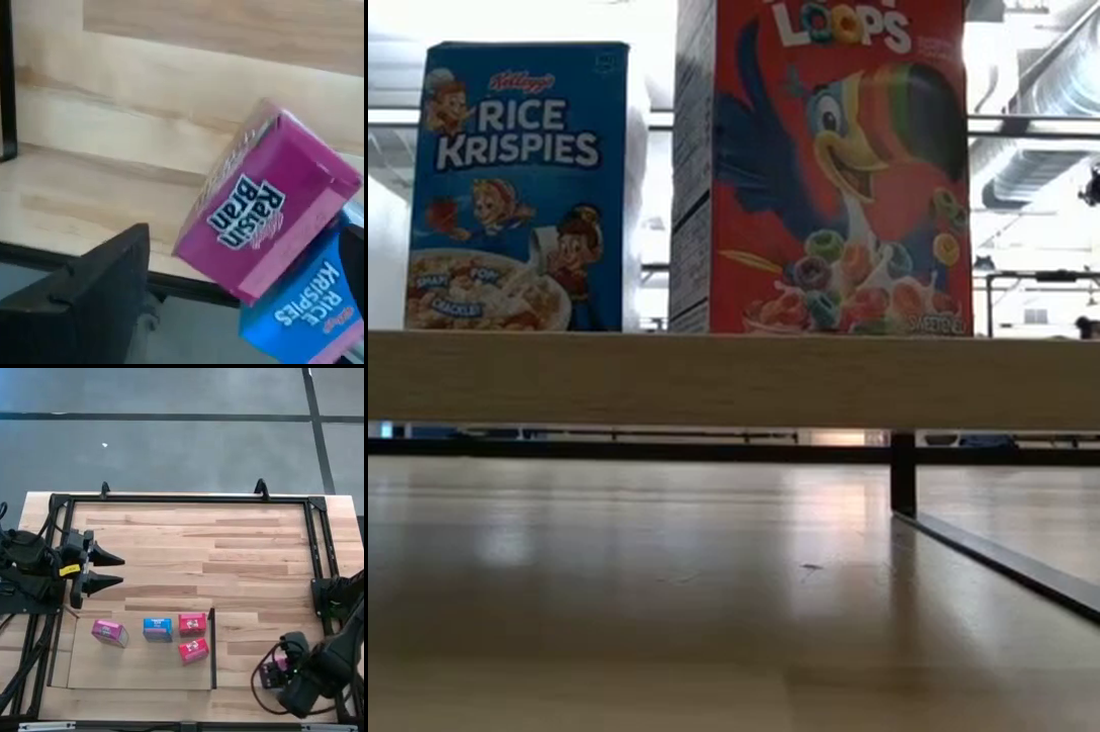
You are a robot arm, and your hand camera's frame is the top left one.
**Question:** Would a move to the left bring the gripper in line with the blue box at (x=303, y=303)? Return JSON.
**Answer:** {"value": false}

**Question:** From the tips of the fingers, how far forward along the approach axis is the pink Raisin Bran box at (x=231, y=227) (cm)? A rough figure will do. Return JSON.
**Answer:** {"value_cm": 2}

